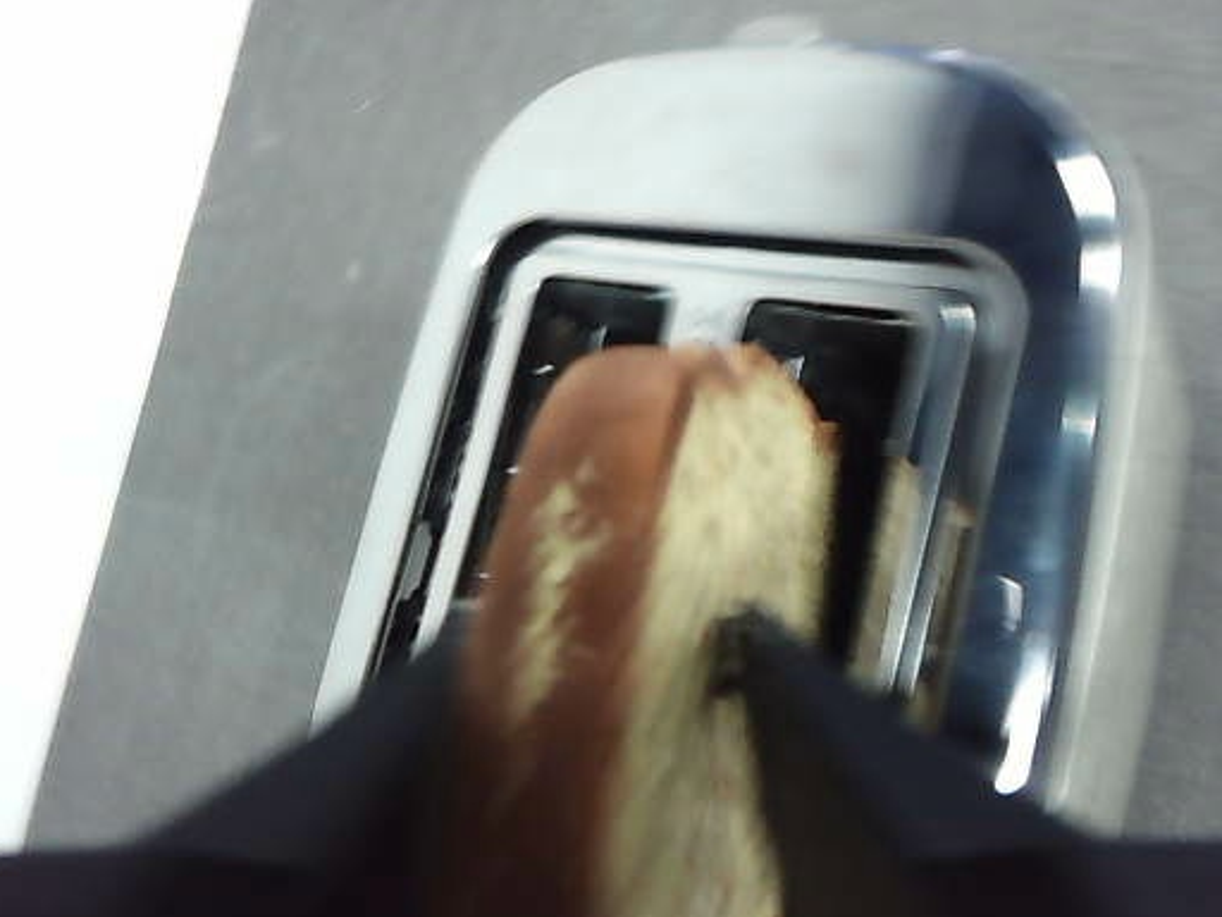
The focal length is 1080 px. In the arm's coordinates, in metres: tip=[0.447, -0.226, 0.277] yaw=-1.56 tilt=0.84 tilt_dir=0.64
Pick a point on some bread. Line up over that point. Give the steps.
Bread: pixel (602, 834)
Where the gripper would land: (1075, 701)
Offset right in the picture ≈ 0.022 m, after correcting for the viewing angle (in raw pixels, the point is left of the landing spot)
Offset up in the picture ≈ -0.019 m
Picture right, in the arm's axes = (cos(yaw), sin(yaw)) = (cos(-1.56), sin(-1.56)) = (0.011, -1.000)
Picture up, in the arm's axes = (-sin(yaw), cos(yaw)) = (1.000, 0.011)
Move = offset right * picture right + offset up * picture up = 0.022 * (0.011, -1.000) + (-0.019) * (1.000, 0.011) = (-0.019, -0.022) m
Target = tip + move = (0.447, -0.226) + (-0.019, -0.022) = (0.428, -0.248) m
Distance to move = sqrt((-0.019)^2 + (-0.022)^2) = 0.029 m
Already lined up (within 0.02 m)? 0.029 >= 0.02, so no
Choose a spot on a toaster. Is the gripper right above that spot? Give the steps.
Toaster: pixel (905, 220)
Where the gripper would land: (1075, 701)
Offset right in the picture ≈ 0.017 m, after correcting for the viewing angle (in raw pixels, the point is left of the landing spot)
Offset up in the picture ≈ 0.085 m
Picture right, in the arm's axes = (cos(yaw), sin(yaw)) = (cos(-1.56), sin(-1.56)) = (0.011, -1.000)
Picture up, in the arm's axes = (-sin(yaw), cos(yaw)) = (1.000, 0.011)
Move = offset right * picture right + offset up * picture up = 0.017 * (0.011, -1.000) + 0.085 * (1.000, 0.011) = (0.085, -0.016) m
Target = tip + move = (0.447, -0.226) + (0.085, -0.016) = (0.532, -0.242) m
Distance to move = sqrt(0.085^2 + (-0.016)^2) = 0.086 m
Lined up (within 0.02 m)? 0.086 >= 0.02, so no
